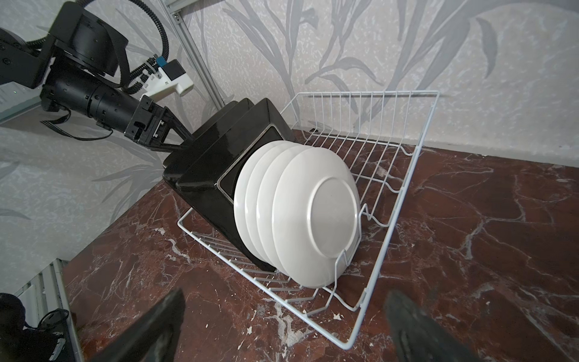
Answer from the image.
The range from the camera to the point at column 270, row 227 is 26 centimetres.
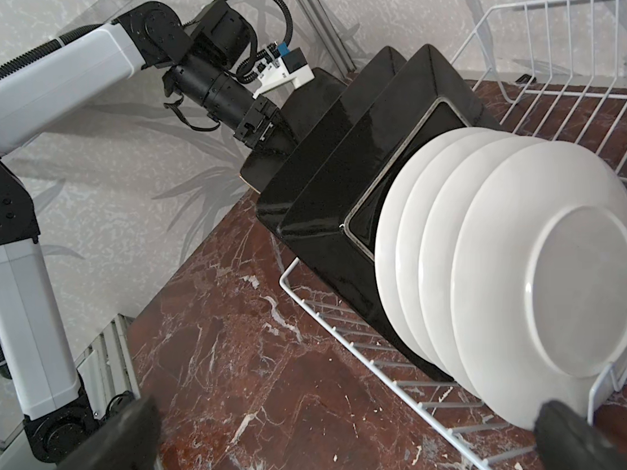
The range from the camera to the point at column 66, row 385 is 49 centimetres.
